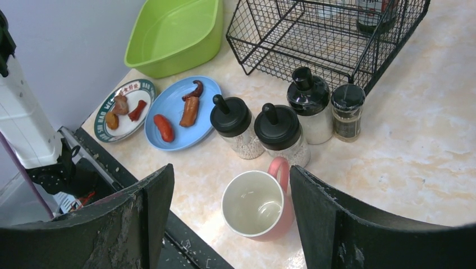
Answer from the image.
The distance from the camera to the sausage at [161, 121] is 54.5cm.
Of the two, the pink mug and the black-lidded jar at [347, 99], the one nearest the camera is the black-lidded jar.
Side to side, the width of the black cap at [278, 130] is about 6.5cm.
